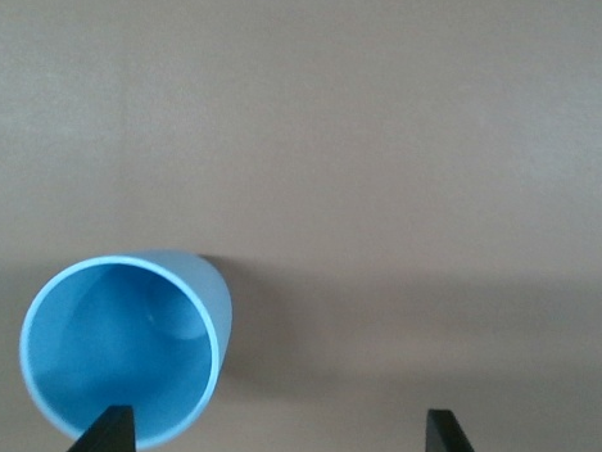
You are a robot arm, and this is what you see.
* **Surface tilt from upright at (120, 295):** 13 deg
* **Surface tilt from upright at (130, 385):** 7 deg
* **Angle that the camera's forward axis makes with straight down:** 4 deg
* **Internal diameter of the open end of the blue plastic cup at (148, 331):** 73 mm
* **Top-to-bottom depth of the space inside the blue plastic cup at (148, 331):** 101 mm
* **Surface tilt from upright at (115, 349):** 8 deg
